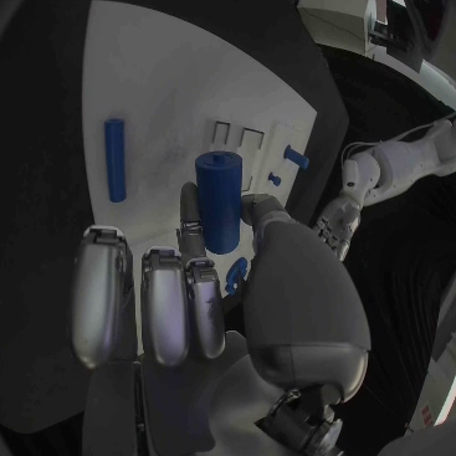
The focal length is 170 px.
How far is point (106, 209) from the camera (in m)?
0.123
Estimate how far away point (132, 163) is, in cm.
12.3
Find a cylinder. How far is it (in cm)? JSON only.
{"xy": [114, 128], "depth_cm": 8.9}
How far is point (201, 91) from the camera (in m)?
0.133
